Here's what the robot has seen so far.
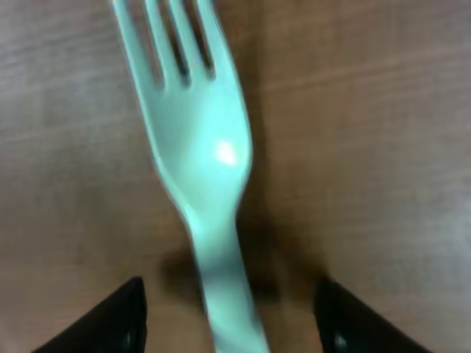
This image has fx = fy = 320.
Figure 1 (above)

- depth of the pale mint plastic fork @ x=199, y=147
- 8.1 cm
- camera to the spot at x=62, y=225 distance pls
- 10.2 cm
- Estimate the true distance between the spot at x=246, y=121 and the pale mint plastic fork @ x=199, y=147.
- 1.4 cm
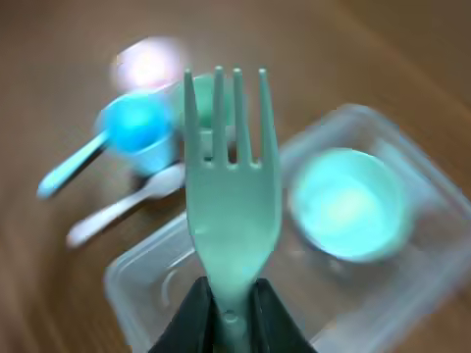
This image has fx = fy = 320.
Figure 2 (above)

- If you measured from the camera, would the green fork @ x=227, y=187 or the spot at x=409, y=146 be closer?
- the green fork @ x=227, y=187
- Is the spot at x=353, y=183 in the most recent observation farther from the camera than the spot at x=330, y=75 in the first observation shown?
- yes
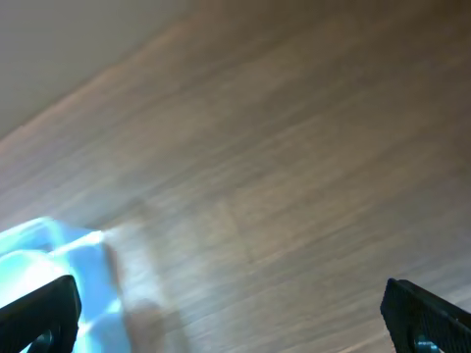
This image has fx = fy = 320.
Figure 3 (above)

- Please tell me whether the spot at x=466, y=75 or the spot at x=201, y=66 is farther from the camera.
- the spot at x=201, y=66
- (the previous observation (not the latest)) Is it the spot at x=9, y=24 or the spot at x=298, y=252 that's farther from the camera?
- the spot at x=9, y=24
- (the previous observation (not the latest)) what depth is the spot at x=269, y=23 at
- 51.7 cm
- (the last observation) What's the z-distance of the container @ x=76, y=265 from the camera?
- 36.9 cm
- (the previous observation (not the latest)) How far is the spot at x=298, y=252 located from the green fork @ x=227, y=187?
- 30.6 cm
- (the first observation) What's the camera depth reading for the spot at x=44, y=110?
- 8.8 cm
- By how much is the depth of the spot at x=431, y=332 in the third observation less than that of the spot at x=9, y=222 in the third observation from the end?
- 3.0 cm
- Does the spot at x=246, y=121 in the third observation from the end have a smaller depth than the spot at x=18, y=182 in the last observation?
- yes
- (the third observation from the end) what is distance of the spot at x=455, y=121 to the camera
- 7.7 cm
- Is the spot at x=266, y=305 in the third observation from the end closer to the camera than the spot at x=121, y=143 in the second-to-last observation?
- yes
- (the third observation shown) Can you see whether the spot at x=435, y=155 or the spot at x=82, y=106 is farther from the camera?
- the spot at x=82, y=106
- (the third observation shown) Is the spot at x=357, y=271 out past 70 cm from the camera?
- no
